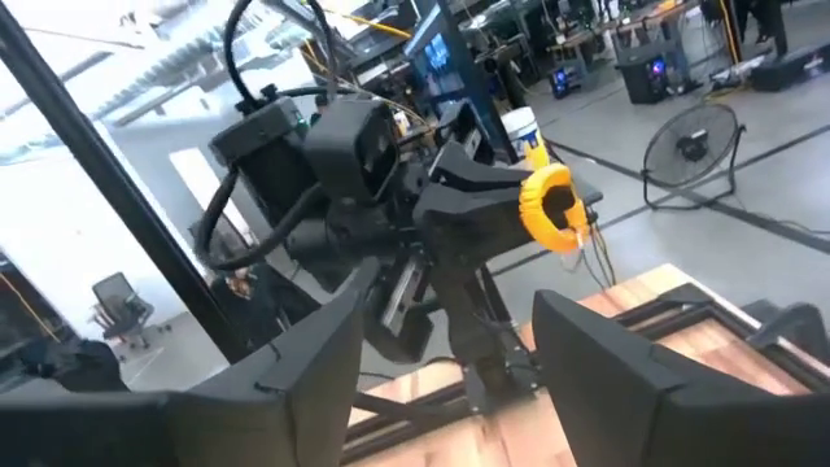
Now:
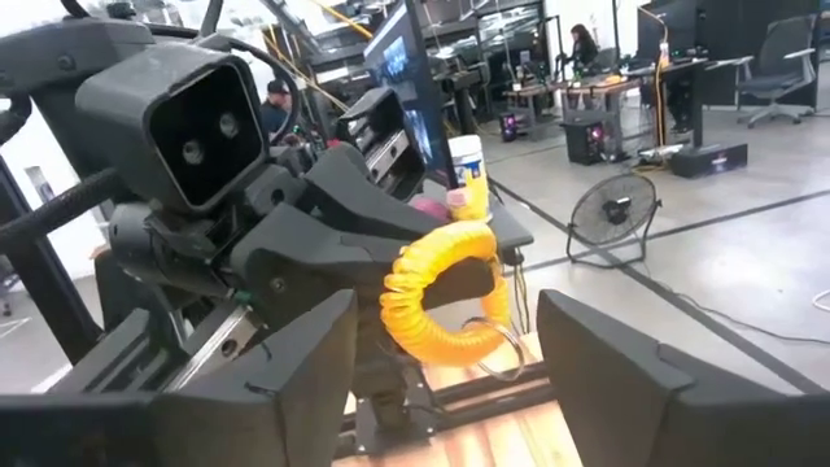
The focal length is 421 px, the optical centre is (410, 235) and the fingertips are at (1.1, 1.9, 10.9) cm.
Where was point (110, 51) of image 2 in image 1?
[284, 120]
